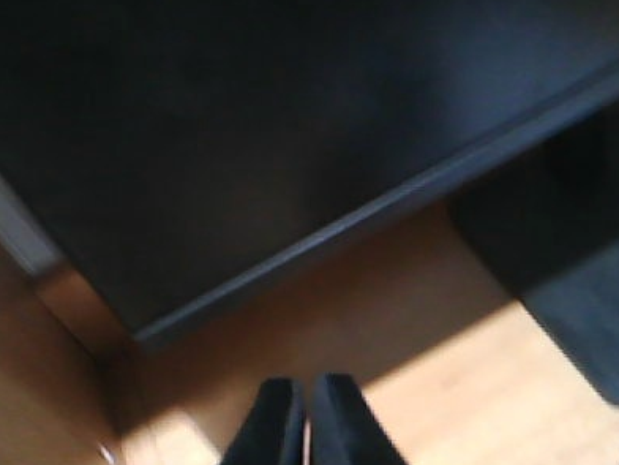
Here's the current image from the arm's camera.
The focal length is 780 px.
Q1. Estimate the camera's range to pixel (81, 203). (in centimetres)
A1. 27.0

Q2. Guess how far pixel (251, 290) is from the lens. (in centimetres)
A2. 31.6

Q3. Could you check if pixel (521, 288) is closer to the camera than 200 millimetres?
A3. no

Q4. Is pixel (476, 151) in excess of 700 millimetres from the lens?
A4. no

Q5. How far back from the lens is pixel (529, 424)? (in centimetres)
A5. 40.7

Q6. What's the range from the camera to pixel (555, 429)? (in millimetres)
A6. 401

